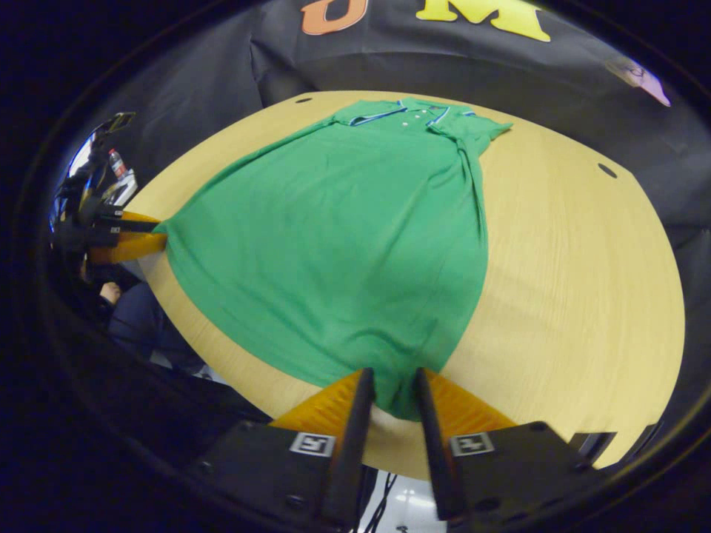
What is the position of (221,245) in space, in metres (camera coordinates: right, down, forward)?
(-0.143, -0.026, 0.220)

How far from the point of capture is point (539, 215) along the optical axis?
0.19 metres

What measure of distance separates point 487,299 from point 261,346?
172mm

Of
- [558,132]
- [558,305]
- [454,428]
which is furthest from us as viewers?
[558,132]

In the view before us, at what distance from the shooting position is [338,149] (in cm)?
29.4

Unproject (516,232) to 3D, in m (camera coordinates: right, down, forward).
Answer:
(0.150, -0.038, 0.183)

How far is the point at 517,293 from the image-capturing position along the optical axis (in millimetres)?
151

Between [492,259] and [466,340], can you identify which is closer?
[466,340]

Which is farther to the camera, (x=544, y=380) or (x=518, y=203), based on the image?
(x=518, y=203)

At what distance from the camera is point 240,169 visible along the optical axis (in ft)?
1.00

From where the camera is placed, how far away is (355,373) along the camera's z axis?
127mm

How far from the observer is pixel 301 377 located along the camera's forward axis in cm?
14.2

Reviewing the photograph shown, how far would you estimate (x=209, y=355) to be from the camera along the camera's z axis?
0.16 metres

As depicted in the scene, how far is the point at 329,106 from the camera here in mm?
458

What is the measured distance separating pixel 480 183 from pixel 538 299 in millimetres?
157

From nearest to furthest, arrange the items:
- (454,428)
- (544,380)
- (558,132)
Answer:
(454,428) < (544,380) < (558,132)

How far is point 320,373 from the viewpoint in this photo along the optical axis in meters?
0.14

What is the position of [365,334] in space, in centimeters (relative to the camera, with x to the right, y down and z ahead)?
(0.6, 5.1, 15.1)

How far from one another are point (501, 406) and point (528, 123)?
0.68 m

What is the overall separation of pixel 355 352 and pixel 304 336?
3.8 cm

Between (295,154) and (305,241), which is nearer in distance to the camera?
(305,241)

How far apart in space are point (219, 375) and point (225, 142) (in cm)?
56.6

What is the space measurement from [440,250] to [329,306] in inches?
3.91
